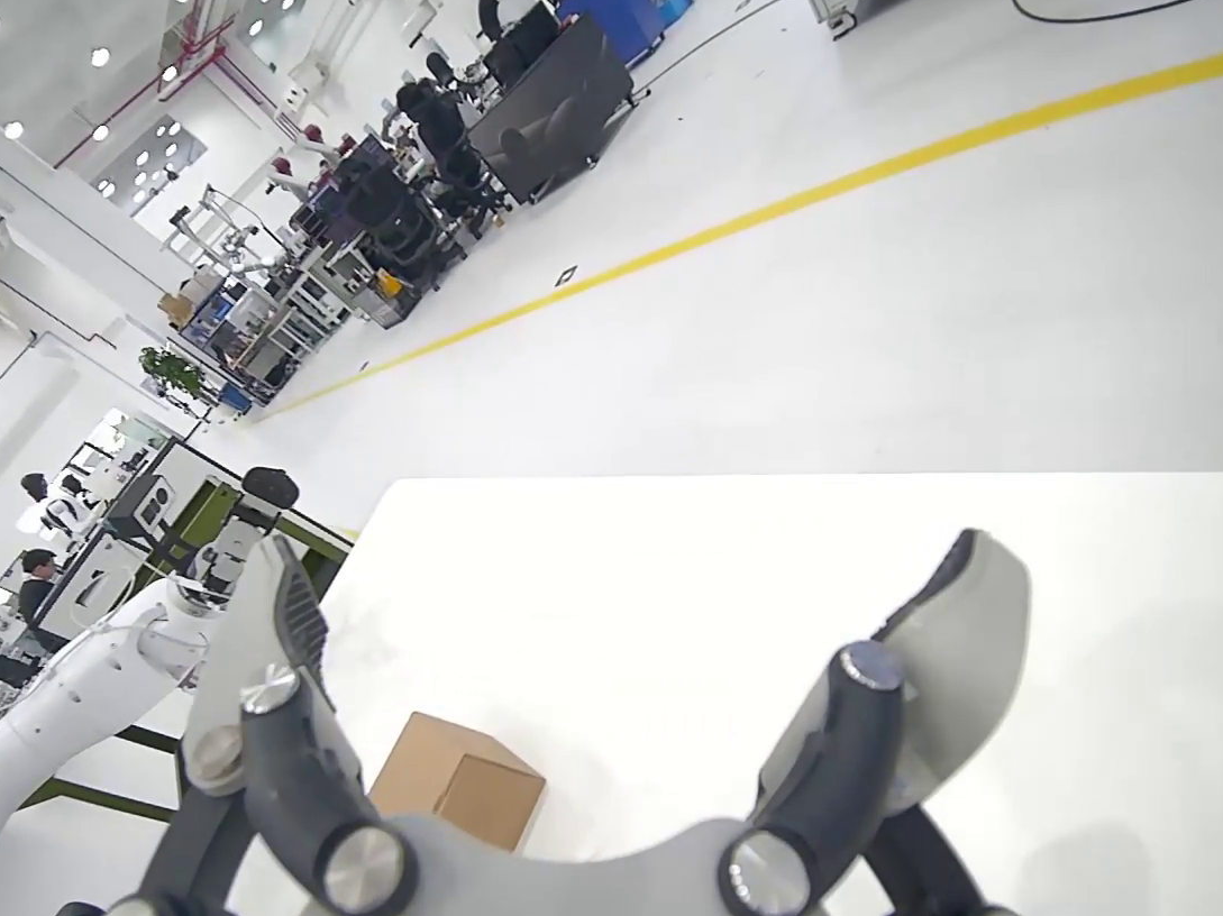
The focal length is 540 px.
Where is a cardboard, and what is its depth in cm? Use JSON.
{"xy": [444, 770], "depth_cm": 36.4}
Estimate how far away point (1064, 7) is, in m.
1.46
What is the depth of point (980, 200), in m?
1.27
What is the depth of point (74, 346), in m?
5.68
